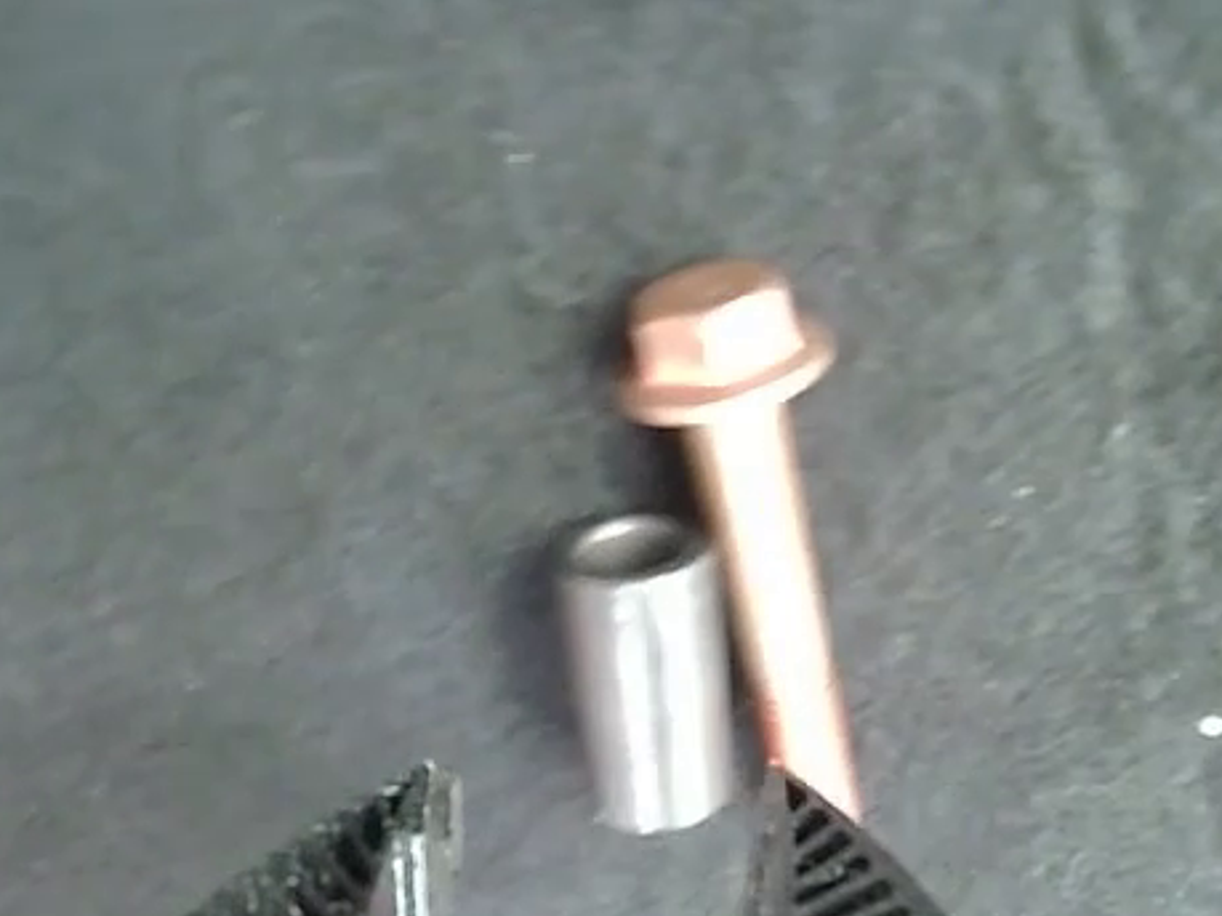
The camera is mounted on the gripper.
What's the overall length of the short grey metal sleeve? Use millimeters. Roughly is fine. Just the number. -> 44
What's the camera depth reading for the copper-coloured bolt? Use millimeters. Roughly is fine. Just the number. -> 141
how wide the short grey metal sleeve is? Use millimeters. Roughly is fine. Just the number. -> 21
